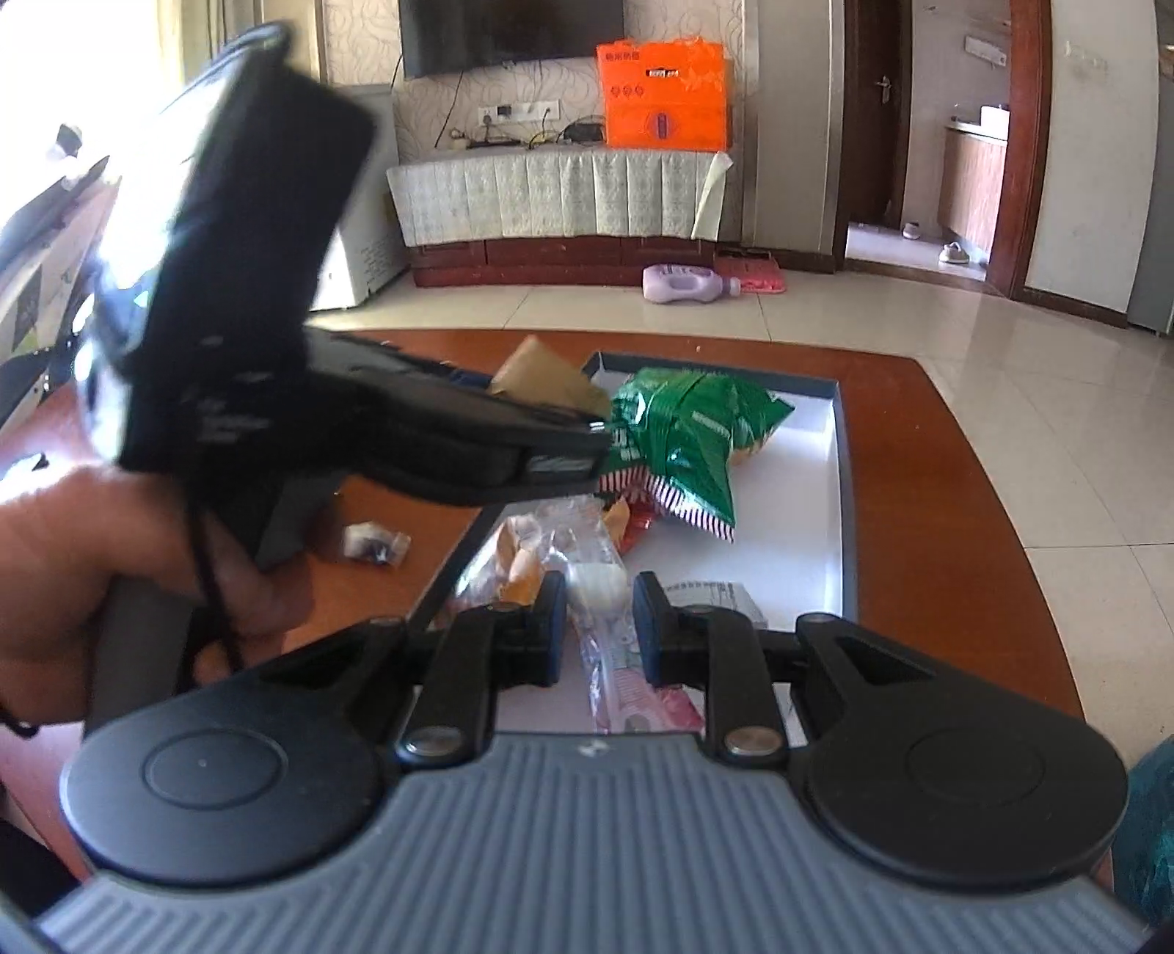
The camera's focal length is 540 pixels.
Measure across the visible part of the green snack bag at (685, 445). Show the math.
Physical span ≈ 7.5 cm
Opposite edges: (660, 504), (716, 373)
Span in the image = √((716 - 660)² + (504 - 373)²) = 142 px
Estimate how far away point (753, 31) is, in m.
1.529
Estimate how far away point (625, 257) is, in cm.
185.2
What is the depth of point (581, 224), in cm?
179.3
